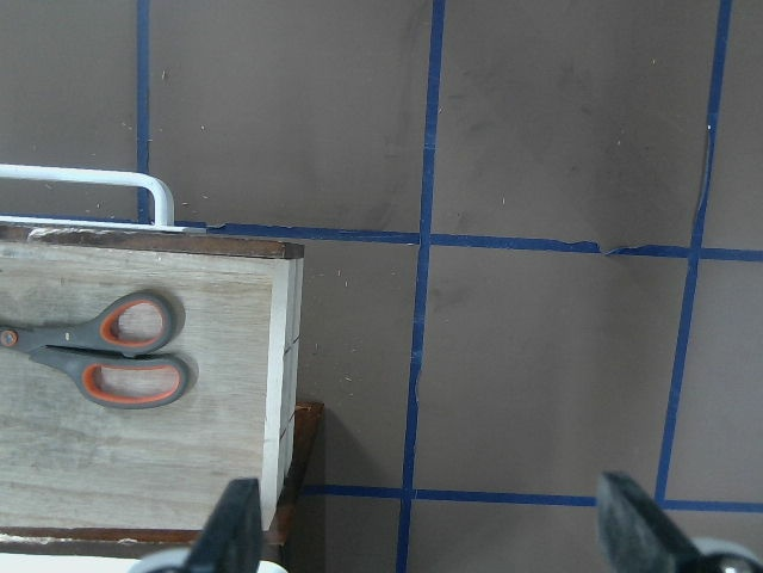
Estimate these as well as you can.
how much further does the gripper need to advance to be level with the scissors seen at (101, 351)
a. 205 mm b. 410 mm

a. 205 mm

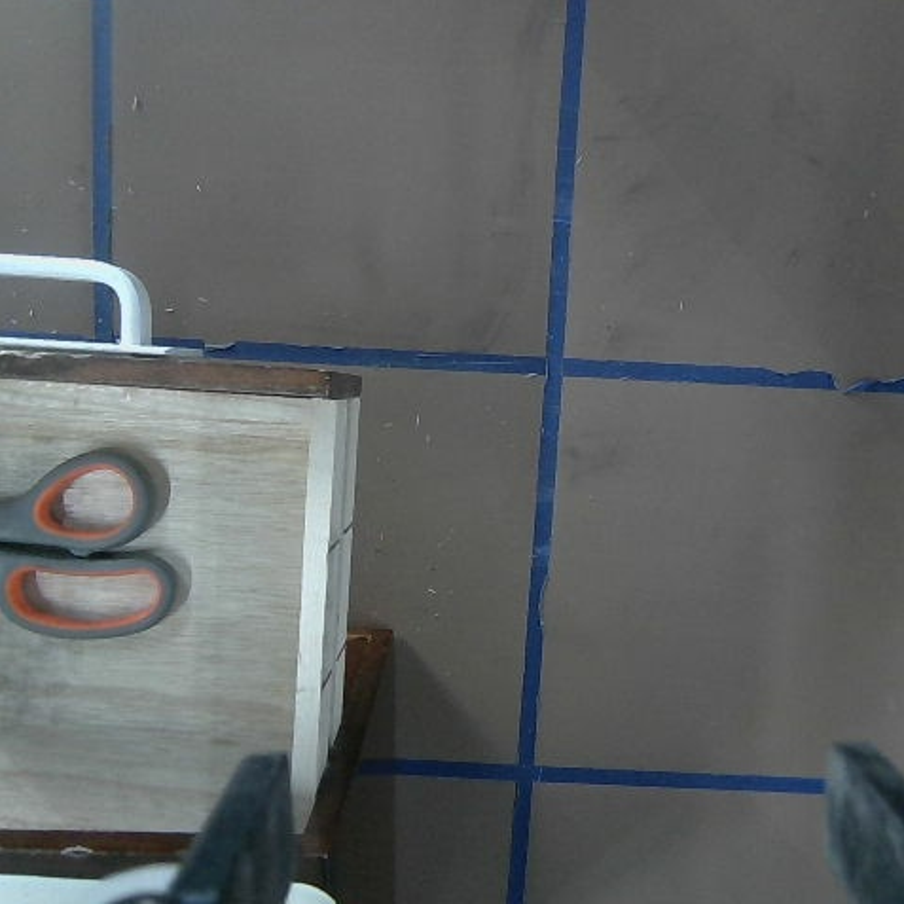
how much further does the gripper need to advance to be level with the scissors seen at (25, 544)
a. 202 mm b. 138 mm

a. 202 mm

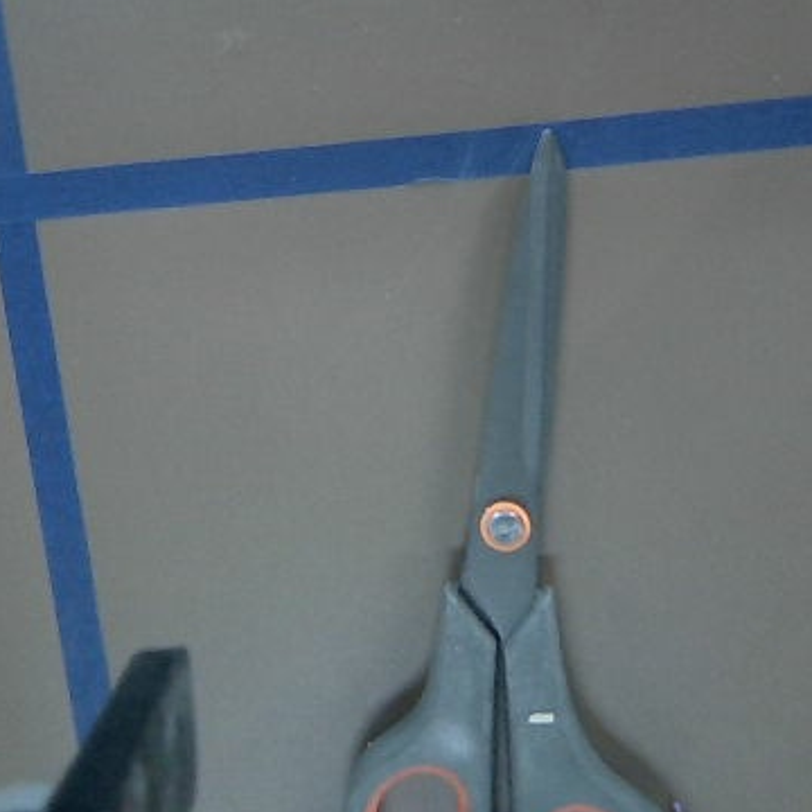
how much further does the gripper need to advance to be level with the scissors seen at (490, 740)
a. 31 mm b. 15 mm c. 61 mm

c. 61 mm

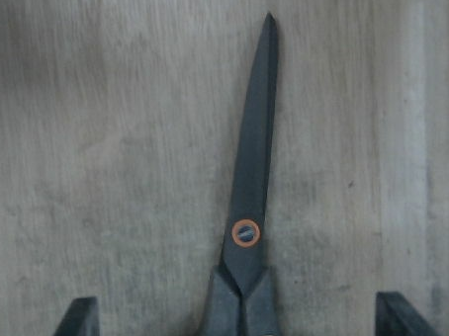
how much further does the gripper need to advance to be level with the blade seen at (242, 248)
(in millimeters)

15 mm.

